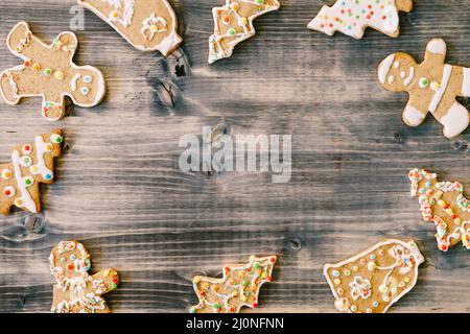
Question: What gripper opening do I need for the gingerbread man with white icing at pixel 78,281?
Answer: 6.9 centimetres.

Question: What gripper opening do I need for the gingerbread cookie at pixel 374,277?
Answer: 5.4 centimetres.

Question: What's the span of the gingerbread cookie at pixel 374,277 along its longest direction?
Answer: 8.4 centimetres.

